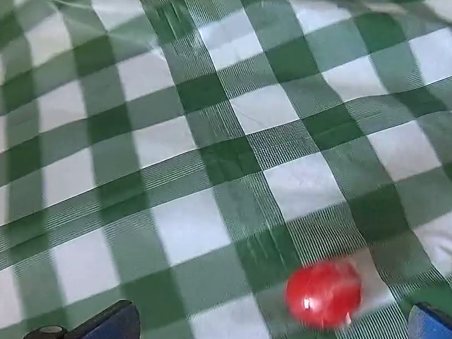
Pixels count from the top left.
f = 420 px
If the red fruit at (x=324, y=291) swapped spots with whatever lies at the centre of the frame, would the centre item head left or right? Right.
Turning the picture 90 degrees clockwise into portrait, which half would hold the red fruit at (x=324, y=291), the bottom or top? Bottom.
